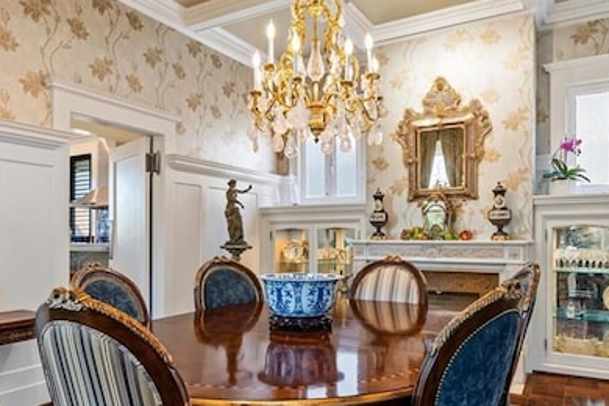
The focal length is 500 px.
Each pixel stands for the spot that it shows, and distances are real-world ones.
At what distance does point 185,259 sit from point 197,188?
68cm

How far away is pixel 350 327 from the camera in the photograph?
7.43 ft

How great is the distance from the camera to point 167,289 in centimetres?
420

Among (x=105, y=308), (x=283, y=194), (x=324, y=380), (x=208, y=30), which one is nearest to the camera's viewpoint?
(x=105, y=308)

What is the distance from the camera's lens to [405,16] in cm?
455

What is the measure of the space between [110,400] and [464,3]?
4226 millimetres

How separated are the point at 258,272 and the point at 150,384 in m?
4.17

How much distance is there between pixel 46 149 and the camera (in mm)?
3326

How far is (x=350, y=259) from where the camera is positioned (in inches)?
193

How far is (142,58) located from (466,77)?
2779 mm

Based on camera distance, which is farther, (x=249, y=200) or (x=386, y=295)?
(x=249, y=200)

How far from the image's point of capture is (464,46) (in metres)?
4.51

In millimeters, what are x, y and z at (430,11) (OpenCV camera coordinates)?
(1096, -1666, 4466)

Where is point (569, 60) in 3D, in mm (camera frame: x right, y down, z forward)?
(2301, -1235, 4448)

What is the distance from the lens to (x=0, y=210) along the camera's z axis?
121 inches

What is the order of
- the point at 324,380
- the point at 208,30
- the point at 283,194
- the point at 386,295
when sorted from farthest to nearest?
1. the point at 283,194
2. the point at 208,30
3. the point at 386,295
4. the point at 324,380

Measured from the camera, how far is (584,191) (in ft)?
14.1

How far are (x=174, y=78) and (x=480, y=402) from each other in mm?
3776

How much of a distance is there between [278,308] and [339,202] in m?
3.09

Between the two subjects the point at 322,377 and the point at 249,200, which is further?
the point at 249,200

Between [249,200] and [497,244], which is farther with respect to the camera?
[249,200]

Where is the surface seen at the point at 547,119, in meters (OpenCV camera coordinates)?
(2.15, -0.73, 4.50)

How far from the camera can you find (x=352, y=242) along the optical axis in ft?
15.2
